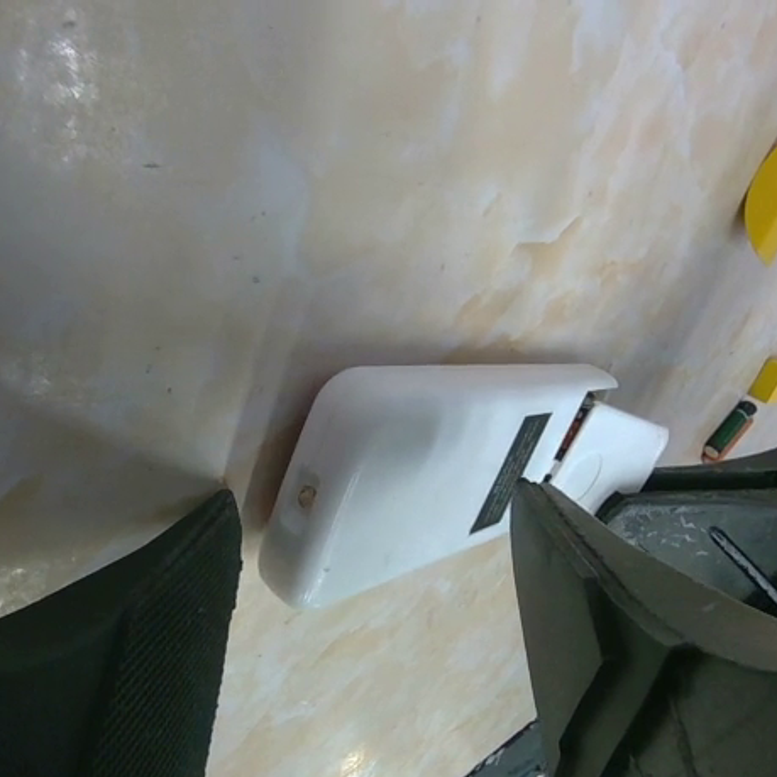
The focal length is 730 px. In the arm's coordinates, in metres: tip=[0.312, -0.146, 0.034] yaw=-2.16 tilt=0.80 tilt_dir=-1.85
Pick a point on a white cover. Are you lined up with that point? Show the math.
White cover: at (617, 449)
Spot straight below the gripper: (371, 492)
Gap right in the picture ≈ 0.099 m
Gap up in the picture ≈ -0.043 m (measured parallel to the ground, though from here the point appears above the landing spot)
Picture right, in the arm's axes = (cos(yaw), sin(yaw)) = (cos(-2.16), sin(-2.16)) = (-0.556, -0.831)
Picture up, in the arm's axes = (-sin(yaw), cos(yaw)) = (0.831, -0.556)
Move = gap right × picture right + gap up × picture up = 0.099 × (-0.556, -0.831) + (-0.043) × (0.831, -0.556) = (-0.091, -0.058) m
Goal = tip + move = (0.312, -0.146) + (-0.091, -0.058) = (0.221, -0.204) m
Length of the move = √((-0.091)² + (-0.058)²) = 0.108 m
Lined up (within 0.02 m)? 0.108 ≥ 0.02, so no
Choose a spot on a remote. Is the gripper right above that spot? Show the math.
Remote: at (408, 483)
Spot straight below the gripper: (371, 492)
Gap right in the picture ≈ 0.012 m
Gap up in the picture ≈ -0.005 m
Picture right, in the arm's axes = (cos(yaw), sin(yaw)) = (cos(-2.16), sin(-2.16)) = (-0.556, -0.831)
Picture up, in the arm's axes = (-sin(yaw), cos(yaw)) = (0.831, -0.556)
Move = gap right × picture right + gap up × picture up = 0.012 × (-0.556, -0.831) + (-0.005) × (0.831, -0.556) = (-0.011, -0.007) m
Goal = tip + move = (0.312, -0.146) + (-0.011, -0.007) = (0.301, -0.153) m
Length of the move = √((-0.011)² + (-0.007)²) = 0.013 m
Lined up (within 0.02 m)? 0.013 < 0.02, so yes
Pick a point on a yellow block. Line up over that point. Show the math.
Yellow block: at (774, 378)
Spot straight below the gripper: (371, 492)
Gap right in the picture ≈ 0.343 m
Gap up in the picture ≈ -0.145 m (measured parallel to the ground, though from here the point appears above the landing spot)
Picture right, in the arm's axes = (cos(yaw), sin(yaw)) = (cos(-2.16), sin(-2.16)) = (-0.556, -0.831)
Picture up, in the arm's axes = (-sin(yaw), cos(yaw)) = (0.831, -0.556)
Move = gap right × picture right + gap up × picture up = 0.343 × (-0.556, -0.831) + (-0.145) × (0.831, -0.556) = (-0.311, -0.204) m
Goal = tip + move = (0.312, -0.146) + (-0.311, -0.204) = (0.001, -0.350) m
Length of the move = √((-0.311)² + (-0.204)²) = 0.372 m
Lined up before the move (within 0.02 m)? 0.372 ≥ 0.02, so no
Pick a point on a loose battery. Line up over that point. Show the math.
Loose battery: at (727, 432)
Spot straight below the gripper: (371, 492)
Gap right in the picture ≈ 0.306 m
Gap up in the picture ≈ -0.167 m (measured parallel to the ground, though from here the point appears above the landing spot)
Picture right, in the arm's axes = (cos(yaw), sin(yaw)) = (cos(-2.16), sin(-2.16)) = (-0.556, -0.831)
Picture up, in the arm's axes = (-sin(yaw), cos(yaw)) = (0.831, -0.556)
Move = gap right × picture right + gap up × picture up = 0.306 × (-0.556, -0.831) + (-0.167) × (0.831, -0.556) = (-0.309, -0.161) m
Goal = tip + move = (0.312, -0.146) + (-0.309, -0.161) = (0.003, -0.307) m
Length of the move = √((-0.309)² + (-0.161)²) = 0.348 m
Lined up before the move (within 0.02 m)? 0.348 ≥ 0.02, so no
